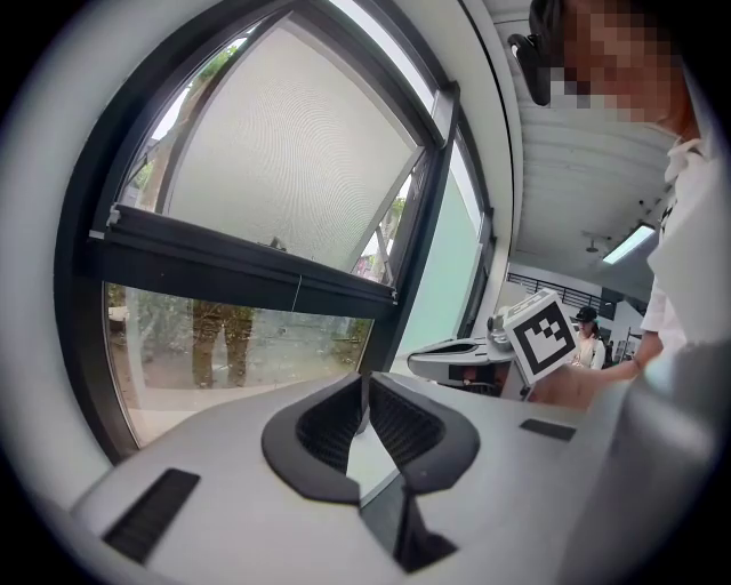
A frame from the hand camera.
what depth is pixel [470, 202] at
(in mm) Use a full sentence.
Along the camera's viewing axis, pixel [470, 202] is 1503 millimeters out.
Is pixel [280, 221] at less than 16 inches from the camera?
No
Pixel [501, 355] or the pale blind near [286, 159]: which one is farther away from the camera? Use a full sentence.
Of pixel [501, 355] and the pale blind near [286, 159], the camera is farther from the pale blind near [286, 159].
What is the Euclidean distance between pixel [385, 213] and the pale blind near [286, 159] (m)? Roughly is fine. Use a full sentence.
The direct distance between pixel [385, 213] and the pale blind near [286, 159] works out to 0.48 meters.
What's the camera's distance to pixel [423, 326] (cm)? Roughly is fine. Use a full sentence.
Pixel [423, 326] lies at roughly 121 centimeters from the camera.
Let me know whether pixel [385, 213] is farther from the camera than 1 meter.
No
